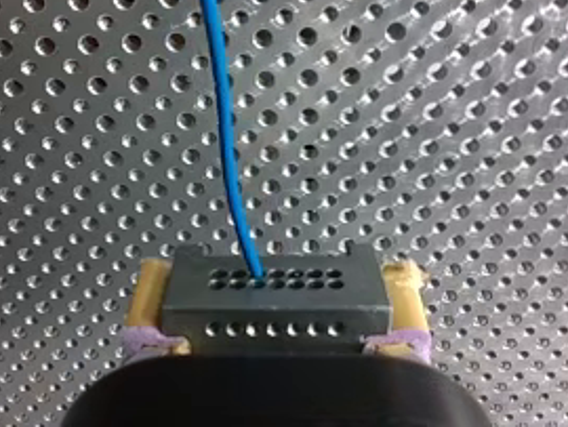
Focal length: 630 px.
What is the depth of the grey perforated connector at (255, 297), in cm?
11.5
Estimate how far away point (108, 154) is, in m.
0.323
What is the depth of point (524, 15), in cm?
27.9
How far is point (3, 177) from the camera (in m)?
0.329
